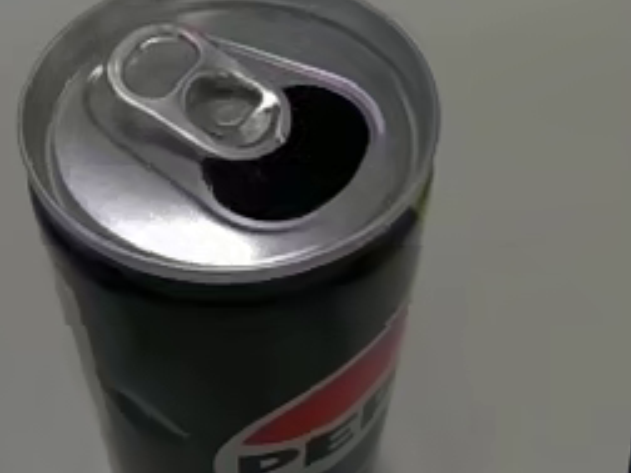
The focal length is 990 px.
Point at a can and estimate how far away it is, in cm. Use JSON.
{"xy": [231, 223], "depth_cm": 11.2}
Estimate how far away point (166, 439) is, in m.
0.14
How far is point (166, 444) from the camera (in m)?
0.14
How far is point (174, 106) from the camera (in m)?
0.12
